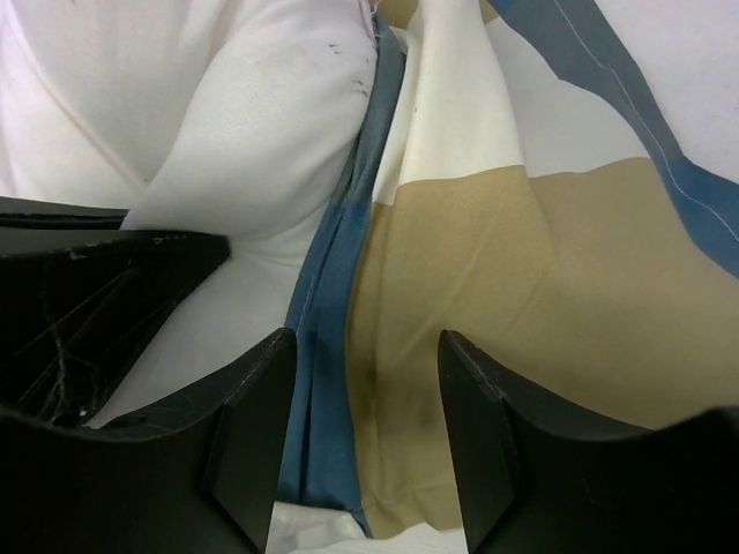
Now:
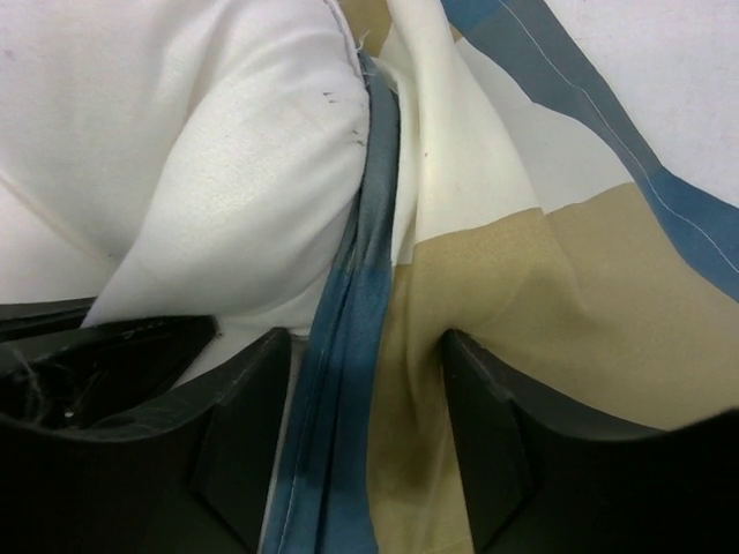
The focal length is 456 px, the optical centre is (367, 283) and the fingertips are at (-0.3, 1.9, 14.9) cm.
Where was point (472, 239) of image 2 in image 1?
[448, 188]
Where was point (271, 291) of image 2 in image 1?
[276, 218]
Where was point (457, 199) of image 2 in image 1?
[439, 151]
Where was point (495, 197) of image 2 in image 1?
[477, 153]
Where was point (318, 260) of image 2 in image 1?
[316, 194]
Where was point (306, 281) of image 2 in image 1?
[305, 212]
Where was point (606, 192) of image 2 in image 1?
[610, 165]
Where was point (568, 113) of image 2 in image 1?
[594, 91]
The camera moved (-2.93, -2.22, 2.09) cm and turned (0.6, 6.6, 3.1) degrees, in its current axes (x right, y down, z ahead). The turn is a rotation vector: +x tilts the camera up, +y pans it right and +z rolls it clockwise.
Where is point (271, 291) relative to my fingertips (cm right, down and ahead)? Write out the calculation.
In image 1: (276, 218)
Lens distortion: small
With the camera's turn undone = (276, 218) rotated by (-0.6, -6.6, -3.1) degrees = (217, 228)
Parallax in y = 228 - 291 = -63 px
Pixels from centre = 228 - 283 = -55 px
Depth = (focal length * move down - pixels from centre * move ahead) / parallax = (456 * (-2.22) - (-55) * 2.09) / (-63) = (-1012.32 - (-114.95)) / (-63) = -897.37 / (-63) = 14.2 cm
Right of the camera = (x - centre x) * depth / focal length = (271 - 367) * 14.2 / 456 = -3.0 cm
Down from the camera = (y - centre y) * depth / focal length = (291 - 283) * 14.2 / 456 = 0.2 cm
Offset = (right, down, depth) - fingertips = (-3.0, 0.2, 14.2) - (-0.3, 1.9, 14.9) = (-2.7, -1.7, -0.7) cm
Would closing now pinch that exact spot? maybe
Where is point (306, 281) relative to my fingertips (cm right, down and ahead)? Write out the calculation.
In image 1: (305, 212)
Lens distortion: small
With the camera's turn undone = (305, 212) rotated by (-0.6, -6.6, -3.1) degrees = (247, 220)
Parallax in y = 220 - 281 = -61 px
Pixels from centre = 220 - 283 = -63 px
Depth = (focal length * move down - pixels from centre * move ahead) / parallax = (456 * (-2.22) - (-63) * 2.09) / (-61) = (-1012.32 - (-131.67)) / (-61) = -880.65 / (-61) = 14.4 cm
Right of the camera = (x - centre x) * depth / focal length = (306 - 367) * 14.4 / 456 = -1.9 cm
Down from the camera = (y - centre y) * depth / focal length = (281 - 283) * 14.4 / 456 = -0.1 cm
Offset = (right, down, depth) - fingertips = (-1.9, -0.1, 14.4) - (-0.3, 1.9, 14.9) = (-1.6, -2.0, -0.5) cm
Would closing now pinch that exact spot? maybe
